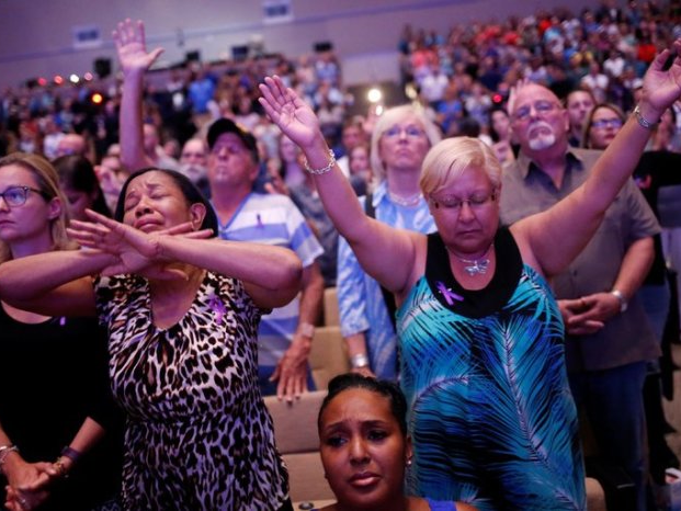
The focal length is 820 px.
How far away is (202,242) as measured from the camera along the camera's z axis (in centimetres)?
169

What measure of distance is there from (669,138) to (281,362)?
332cm

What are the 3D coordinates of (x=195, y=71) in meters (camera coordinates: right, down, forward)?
(-3.01, -3.82, 17.06)

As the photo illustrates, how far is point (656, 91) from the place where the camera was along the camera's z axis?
73.2 inches

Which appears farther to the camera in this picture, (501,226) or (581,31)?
(581,31)

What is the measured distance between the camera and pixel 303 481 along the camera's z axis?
2304 millimetres

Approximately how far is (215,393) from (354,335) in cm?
98

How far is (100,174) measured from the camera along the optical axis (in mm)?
4048

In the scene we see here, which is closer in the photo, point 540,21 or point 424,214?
point 424,214

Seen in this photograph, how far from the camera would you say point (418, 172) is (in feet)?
8.78

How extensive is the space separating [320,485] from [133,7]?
19552 millimetres

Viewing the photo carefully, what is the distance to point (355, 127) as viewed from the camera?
19.8 feet

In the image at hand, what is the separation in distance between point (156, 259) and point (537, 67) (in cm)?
1279

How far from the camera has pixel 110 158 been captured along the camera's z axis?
5.07m

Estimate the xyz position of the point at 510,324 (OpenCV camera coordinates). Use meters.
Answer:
(0.37, 0.15, 1.79)

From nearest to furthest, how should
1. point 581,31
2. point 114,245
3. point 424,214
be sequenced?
point 114,245 < point 424,214 < point 581,31

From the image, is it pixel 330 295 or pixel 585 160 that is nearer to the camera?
pixel 585 160

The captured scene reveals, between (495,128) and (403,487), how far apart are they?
15.0 feet

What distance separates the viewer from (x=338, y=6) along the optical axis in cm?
1953

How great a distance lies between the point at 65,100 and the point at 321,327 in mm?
15506

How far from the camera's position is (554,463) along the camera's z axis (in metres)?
1.80

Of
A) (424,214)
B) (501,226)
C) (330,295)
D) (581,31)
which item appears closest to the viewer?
(501,226)

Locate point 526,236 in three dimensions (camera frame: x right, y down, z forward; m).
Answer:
(0.44, -0.05, 1.94)
